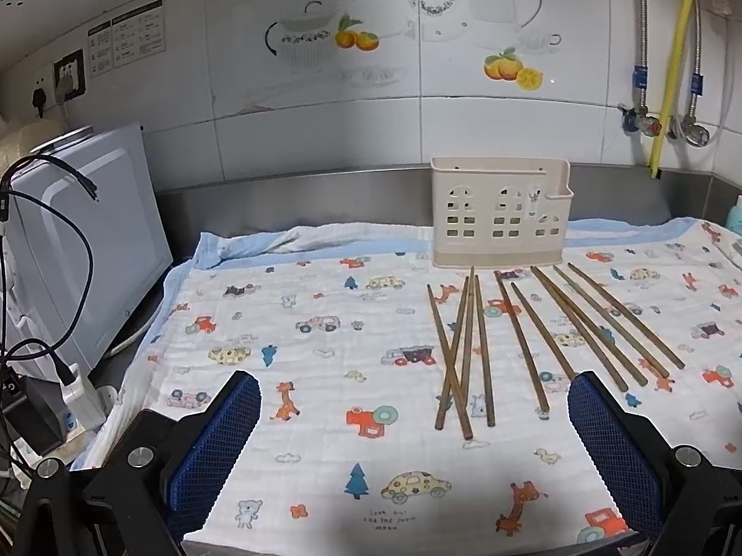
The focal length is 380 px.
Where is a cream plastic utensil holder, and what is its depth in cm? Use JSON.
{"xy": [501, 211], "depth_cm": 49.0}
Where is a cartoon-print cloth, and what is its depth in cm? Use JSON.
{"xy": [346, 469], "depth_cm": 26.9}
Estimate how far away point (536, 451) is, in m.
0.278
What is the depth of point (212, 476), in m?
0.073
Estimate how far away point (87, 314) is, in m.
0.328
